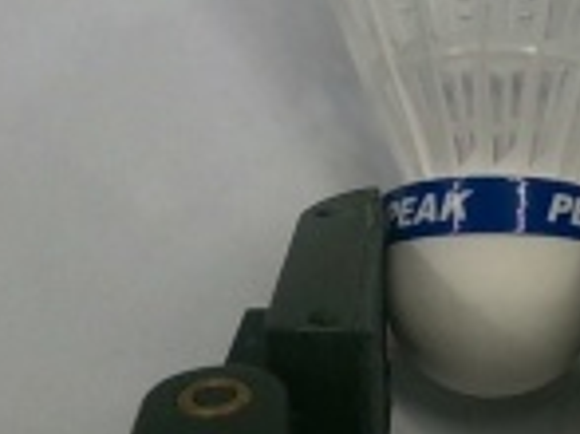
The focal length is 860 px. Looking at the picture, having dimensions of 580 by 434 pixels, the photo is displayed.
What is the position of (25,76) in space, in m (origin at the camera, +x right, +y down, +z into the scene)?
(-0.038, -0.021, 0.138)

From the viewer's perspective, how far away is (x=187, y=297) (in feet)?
0.390

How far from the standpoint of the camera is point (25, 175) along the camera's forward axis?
13.1cm

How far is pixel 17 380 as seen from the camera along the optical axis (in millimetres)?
118

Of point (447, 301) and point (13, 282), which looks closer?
point (447, 301)

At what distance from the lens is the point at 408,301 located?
0.092 m

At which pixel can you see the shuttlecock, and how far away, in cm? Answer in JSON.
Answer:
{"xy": [495, 104], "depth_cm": 9.3}

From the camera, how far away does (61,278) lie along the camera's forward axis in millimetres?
123

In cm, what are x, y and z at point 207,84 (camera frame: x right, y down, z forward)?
(-1.2, -1.9, 13.3)

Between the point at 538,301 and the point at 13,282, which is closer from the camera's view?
the point at 538,301

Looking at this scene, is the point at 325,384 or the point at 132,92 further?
the point at 132,92

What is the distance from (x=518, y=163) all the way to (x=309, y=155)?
0.041m

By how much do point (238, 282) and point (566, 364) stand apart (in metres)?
0.046

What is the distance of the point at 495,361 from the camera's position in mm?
87

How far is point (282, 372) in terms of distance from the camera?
76 mm

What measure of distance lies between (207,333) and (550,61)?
2.22 inches

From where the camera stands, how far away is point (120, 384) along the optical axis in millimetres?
115
